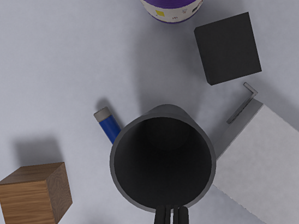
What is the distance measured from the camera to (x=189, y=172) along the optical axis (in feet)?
0.76

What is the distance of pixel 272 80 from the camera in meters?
0.28

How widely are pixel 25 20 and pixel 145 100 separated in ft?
0.45

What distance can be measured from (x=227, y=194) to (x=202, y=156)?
64 millimetres

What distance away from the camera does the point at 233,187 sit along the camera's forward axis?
10.22 inches

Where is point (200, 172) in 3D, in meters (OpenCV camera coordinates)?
(0.038, 0.045, 0.216)

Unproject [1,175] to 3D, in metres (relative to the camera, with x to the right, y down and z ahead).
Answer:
(-0.154, 0.067, 0.320)

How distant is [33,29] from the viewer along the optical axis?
0.947 feet

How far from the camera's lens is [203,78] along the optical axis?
28.1 cm

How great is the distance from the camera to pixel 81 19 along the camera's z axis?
283 mm

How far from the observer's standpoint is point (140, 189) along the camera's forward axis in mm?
217

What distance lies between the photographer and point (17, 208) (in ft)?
0.90

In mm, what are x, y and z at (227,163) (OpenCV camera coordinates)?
(70, 46, 256)

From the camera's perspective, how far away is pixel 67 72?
0.961 ft
